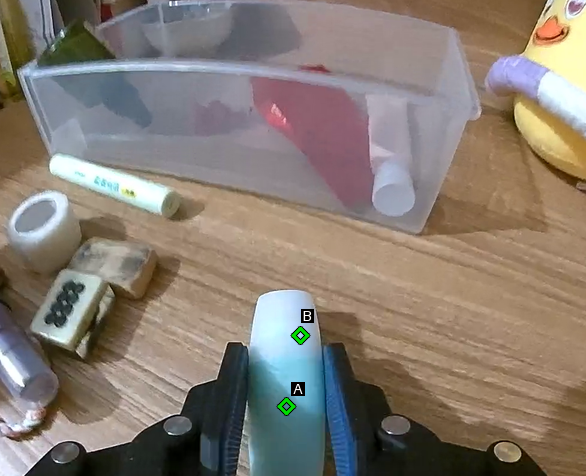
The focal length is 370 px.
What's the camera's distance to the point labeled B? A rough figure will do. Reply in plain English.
Roughly 111 millimetres.
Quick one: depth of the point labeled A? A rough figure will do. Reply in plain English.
The depth is 97 millimetres.
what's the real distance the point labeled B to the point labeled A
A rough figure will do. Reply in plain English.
Approximately 23 millimetres.
